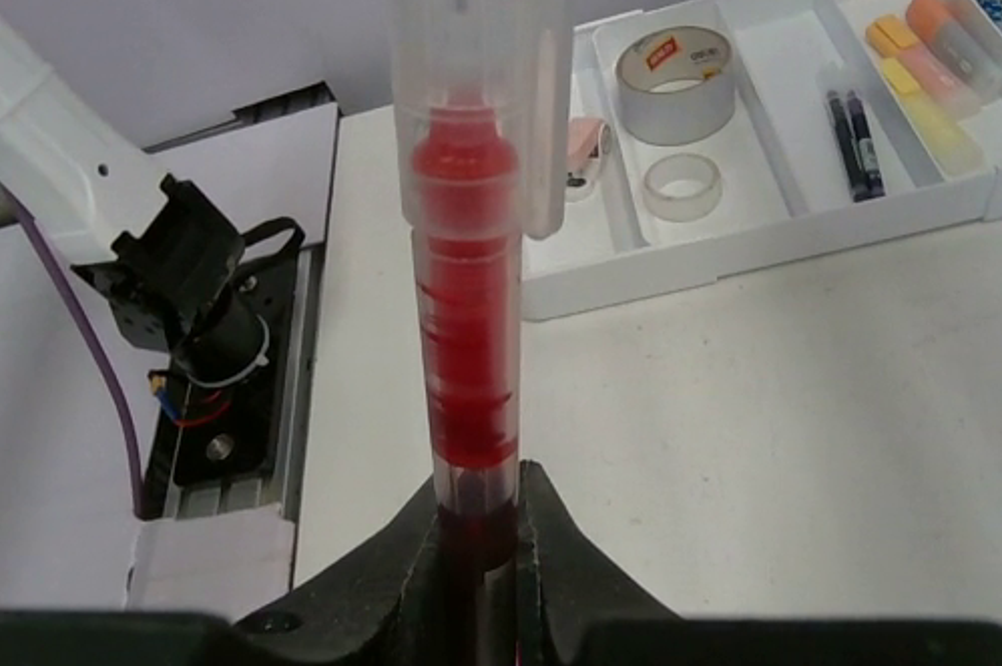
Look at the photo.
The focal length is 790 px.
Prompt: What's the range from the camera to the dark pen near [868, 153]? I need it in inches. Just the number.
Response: 20.5

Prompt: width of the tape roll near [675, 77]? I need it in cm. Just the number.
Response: 8.2

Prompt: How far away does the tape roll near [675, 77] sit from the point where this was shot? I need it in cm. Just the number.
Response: 58.6

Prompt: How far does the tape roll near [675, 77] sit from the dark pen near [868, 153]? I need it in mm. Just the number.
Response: 154

